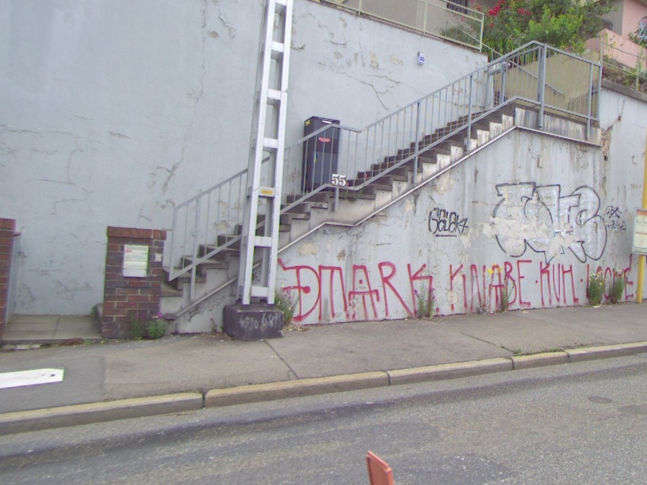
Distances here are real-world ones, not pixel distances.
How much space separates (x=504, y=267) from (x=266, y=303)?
4.48 meters

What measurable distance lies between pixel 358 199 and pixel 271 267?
1714 millimetres

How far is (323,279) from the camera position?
26.5 ft

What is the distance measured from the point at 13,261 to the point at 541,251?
8.34m

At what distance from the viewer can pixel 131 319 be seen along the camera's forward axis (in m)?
6.95

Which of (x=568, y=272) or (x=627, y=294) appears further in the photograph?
(x=627, y=294)

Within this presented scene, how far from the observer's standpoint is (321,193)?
8.05 metres

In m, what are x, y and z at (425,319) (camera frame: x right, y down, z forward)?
(1.54, 1.11, 8.20)

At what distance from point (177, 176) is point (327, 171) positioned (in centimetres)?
229

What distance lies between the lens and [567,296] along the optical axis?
1007 centimetres

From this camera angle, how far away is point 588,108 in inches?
422

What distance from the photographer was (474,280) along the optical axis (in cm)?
921

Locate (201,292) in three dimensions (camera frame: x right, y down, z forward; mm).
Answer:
(-1539, 609, 7273)

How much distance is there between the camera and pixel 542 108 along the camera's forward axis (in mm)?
10009

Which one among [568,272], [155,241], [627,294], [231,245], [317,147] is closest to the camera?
[155,241]

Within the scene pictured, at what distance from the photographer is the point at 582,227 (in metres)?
10.3

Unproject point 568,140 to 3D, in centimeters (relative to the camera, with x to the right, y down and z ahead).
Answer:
(477, -191, 1031)

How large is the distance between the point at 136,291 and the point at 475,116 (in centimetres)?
621

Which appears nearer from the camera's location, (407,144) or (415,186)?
(415,186)

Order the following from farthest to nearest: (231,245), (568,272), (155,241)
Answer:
(568,272), (231,245), (155,241)

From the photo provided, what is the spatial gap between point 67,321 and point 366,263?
4086 millimetres

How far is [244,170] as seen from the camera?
7421mm

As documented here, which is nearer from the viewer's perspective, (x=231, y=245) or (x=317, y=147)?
(x=231, y=245)
